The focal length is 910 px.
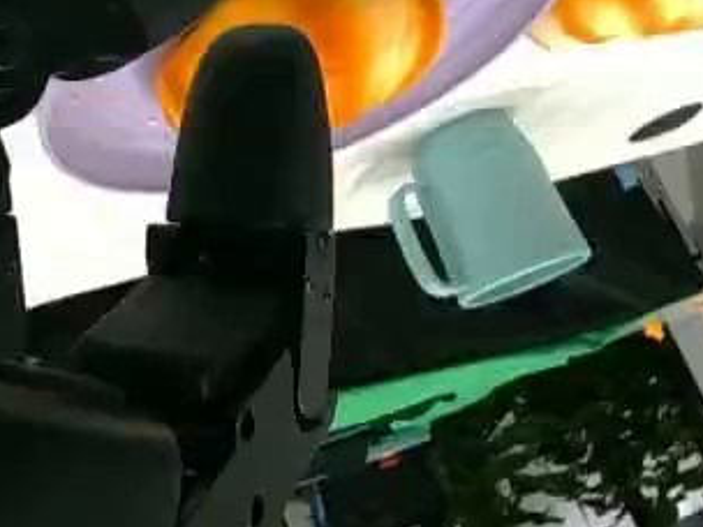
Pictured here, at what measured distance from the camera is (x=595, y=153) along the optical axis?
0.734 metres

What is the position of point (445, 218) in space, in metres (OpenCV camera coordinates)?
(0.051, -0.026, 0.523)

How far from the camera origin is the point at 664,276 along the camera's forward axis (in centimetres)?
121.0

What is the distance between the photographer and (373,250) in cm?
102.7

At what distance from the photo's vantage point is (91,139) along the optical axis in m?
0.329

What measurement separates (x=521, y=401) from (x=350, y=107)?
3.979 metres

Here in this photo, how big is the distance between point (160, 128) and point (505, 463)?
3.948 m

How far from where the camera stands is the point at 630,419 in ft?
13.366

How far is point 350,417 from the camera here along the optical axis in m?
1.083

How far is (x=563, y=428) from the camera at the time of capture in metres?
4.122

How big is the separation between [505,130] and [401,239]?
86mm

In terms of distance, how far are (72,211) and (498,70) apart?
0.743 feet

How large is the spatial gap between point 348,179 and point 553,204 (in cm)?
11.8

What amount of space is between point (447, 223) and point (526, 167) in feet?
0.172

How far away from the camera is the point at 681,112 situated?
0.709m

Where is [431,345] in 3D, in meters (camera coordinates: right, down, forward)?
(0.084, 0.089, 1.028)

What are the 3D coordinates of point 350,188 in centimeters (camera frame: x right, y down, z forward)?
(-0.2, -4.7, 57.4)

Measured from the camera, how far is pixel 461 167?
1.701 feet
